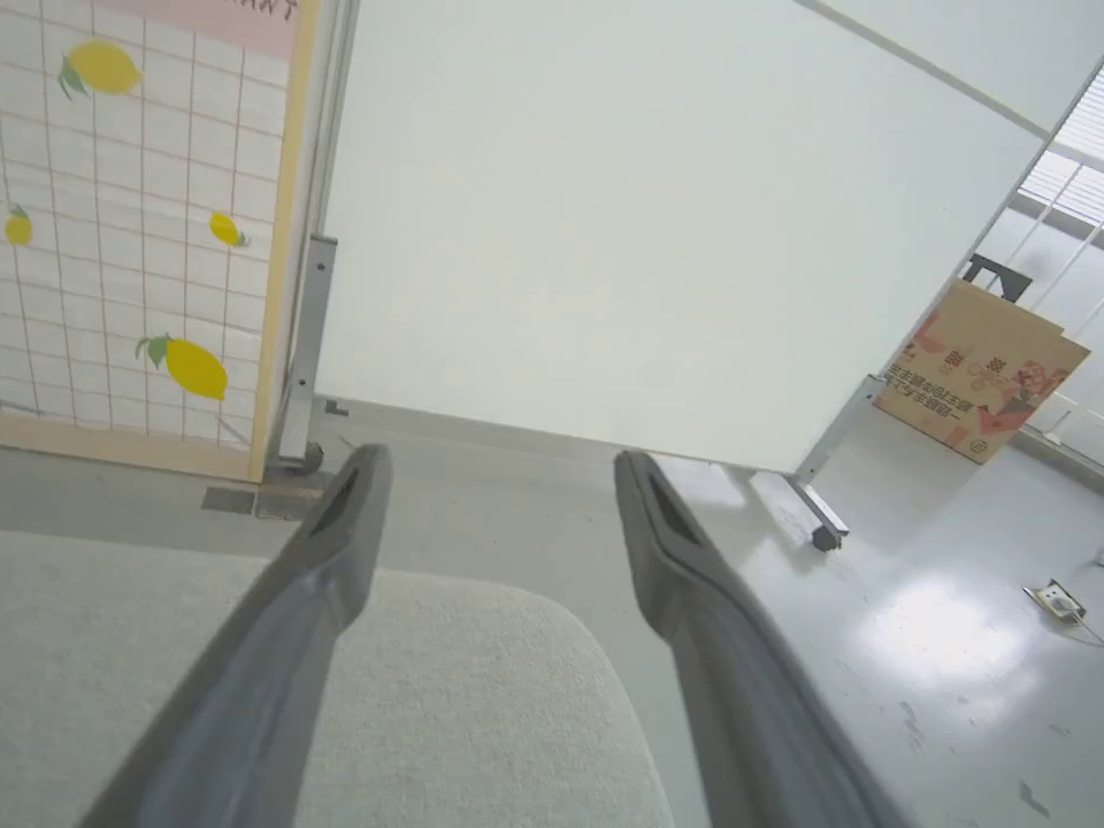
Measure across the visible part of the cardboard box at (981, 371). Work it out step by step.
Real span: about 50.3 cm
Opposite edges: (932, 438), (1027, 311)
Span in pixels = sqrt((1027 - 932)^2 + (438 - 311)^2) = 159 px
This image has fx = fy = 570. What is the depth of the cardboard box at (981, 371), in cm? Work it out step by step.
Depth = focal length * real span / span in pixels = 570 * 50.3 / 159 = 180.3 cm
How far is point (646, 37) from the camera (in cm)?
78.9
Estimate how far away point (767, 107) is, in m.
0.859
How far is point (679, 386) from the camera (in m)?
1.142
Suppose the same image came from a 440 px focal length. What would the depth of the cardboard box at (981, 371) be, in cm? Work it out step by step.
Depth = focal length * real span / span in pixels = 440 * 50.3 / 159 = 139.2 cm
